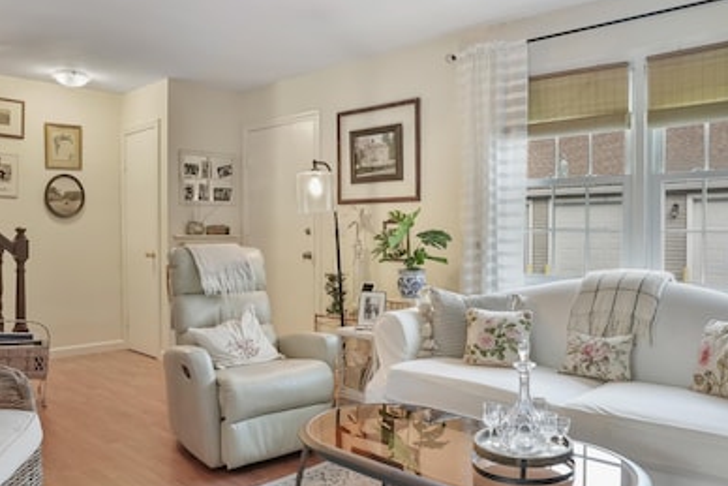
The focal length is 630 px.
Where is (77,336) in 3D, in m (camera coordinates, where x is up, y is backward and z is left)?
(-0.84, -5.80, 2.56)

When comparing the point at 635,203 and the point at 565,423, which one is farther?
the point at 635,203

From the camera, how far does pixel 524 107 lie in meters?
3.72

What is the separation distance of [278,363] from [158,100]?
10.2ft

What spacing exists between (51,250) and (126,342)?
1.07 metres

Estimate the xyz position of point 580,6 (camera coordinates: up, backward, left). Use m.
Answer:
(1.34, -3.56, -1.23)

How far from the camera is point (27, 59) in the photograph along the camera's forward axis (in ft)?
15.7

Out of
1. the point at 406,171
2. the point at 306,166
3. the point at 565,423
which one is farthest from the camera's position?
the point at 306,166

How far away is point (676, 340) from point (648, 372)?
0.63 feet

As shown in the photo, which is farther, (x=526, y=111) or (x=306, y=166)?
(x=306, y=166)

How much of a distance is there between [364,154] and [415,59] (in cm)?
78

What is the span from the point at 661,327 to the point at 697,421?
72cm

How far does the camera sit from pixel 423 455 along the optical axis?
1972mm

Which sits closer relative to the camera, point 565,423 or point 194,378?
point 565,423

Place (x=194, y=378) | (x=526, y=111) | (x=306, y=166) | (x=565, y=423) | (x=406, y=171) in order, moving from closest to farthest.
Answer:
(x=565, y=423), (x=194, y=378), (x=526, y=111), (x=406, y=171), (x=306, y=166)

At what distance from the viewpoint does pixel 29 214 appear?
5.54 metres

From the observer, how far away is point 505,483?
5.62 ft

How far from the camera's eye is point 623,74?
341 centimetres

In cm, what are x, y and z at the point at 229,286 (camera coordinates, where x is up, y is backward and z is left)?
(-25, -363, 76)

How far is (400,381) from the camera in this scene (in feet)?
10.2

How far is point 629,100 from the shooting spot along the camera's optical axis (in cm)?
339

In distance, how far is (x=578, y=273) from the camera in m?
3.63

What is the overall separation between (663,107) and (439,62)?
150 cm
